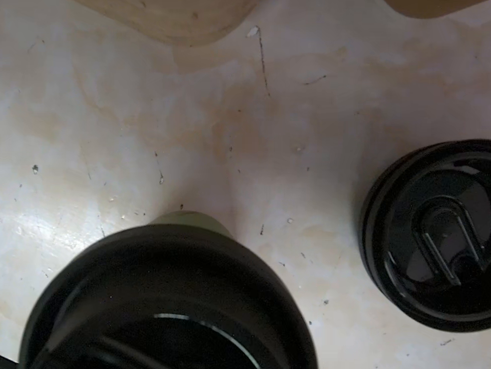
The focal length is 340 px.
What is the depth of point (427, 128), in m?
0.19
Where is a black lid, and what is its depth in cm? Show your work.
Location: (464, 221)
Endpoints: (454, 142), (475, 330)
Size in the image = sqrt((475 - 454)^2 + (330 - 142)^2) = 189 px
Actual size: about 9.1 cm
Distance from the camera = focal length * actual size / size in the image = 340 * 9.1 / 189 = 16.4 cm
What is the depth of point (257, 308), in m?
0.09
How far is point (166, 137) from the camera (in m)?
0.20
